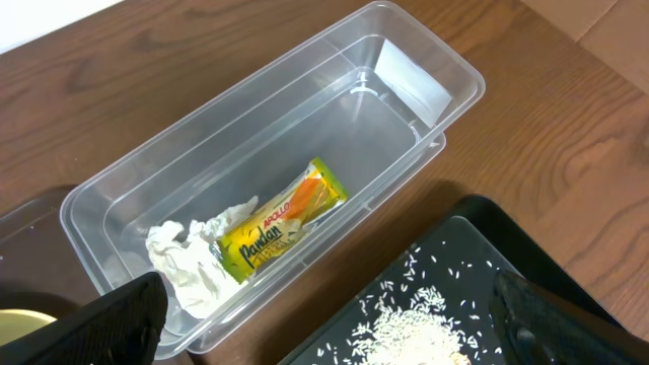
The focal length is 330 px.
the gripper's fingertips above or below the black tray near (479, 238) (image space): below
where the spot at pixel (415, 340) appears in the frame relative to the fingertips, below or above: below
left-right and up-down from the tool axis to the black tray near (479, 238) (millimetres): right 153, then down 113
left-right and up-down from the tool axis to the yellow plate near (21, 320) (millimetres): left 242, then down 141
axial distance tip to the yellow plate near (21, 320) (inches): 4.7
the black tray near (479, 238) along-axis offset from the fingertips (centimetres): 19.8
